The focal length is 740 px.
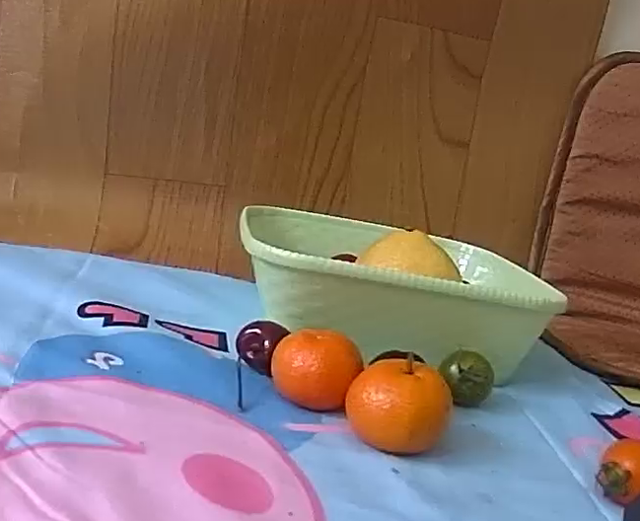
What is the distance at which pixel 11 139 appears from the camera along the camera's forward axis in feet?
1.648

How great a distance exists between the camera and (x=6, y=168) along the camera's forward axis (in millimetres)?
506

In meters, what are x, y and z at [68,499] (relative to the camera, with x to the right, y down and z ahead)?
(-0.075, 0.072, 0.205)

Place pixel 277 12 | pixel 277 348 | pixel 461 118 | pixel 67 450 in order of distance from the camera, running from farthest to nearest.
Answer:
pixel 461 118 → pixel 277 12 → pixel 277 348 → pixel 67 450

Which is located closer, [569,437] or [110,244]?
[569,437]

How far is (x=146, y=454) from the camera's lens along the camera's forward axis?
24.1cm

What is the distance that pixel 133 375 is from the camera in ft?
0.978

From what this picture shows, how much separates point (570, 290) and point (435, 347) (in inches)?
9.65

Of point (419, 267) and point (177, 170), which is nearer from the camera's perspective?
point (419, 267)

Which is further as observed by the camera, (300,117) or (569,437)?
(300,117)

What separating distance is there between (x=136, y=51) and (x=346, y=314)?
0.264m

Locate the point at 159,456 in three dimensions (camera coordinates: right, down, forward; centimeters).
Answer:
(-5.4, 6.7, 24.1)

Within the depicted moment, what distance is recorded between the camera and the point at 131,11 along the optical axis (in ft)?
1.580

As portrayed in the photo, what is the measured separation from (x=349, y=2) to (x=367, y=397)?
319mm

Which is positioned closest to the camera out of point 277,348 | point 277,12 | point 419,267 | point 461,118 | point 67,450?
point 67,450

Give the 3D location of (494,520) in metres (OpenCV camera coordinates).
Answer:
(0.064, 0.089, 0.244)

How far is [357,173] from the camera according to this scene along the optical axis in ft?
1.786

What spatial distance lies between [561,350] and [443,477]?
0.797 ft

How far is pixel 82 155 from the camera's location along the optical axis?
1.683 feet

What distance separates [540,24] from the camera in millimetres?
514

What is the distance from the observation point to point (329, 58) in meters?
0.510

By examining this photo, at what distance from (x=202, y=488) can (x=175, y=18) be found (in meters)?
0.360

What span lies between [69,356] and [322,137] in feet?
0.942
